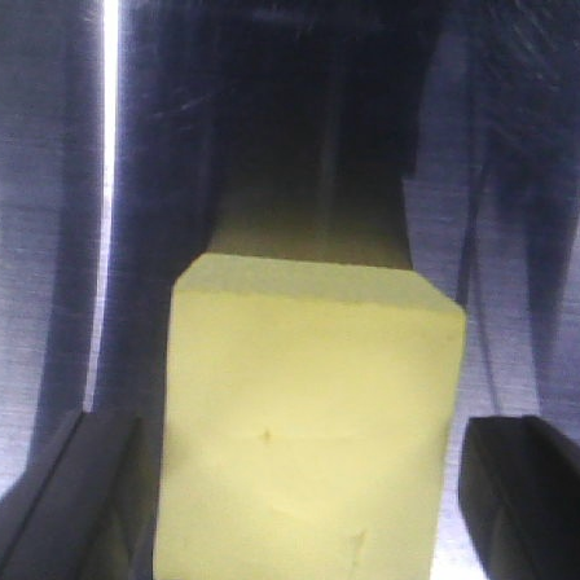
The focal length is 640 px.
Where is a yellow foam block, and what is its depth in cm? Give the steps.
Position in the image: (312, 372)
Edge pixels: (166, 416), (445, 438)
Apparent size = √((445 − 166)² + (438 − 416)²) = 280 px
Real size ≈ 5.4 cm
Distance from the camera = focal length × real size / apparent size = 640 × 5.4 / 280 = 12.3 cm
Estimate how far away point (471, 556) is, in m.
0.194
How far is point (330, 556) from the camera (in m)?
0.128
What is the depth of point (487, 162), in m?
0.171
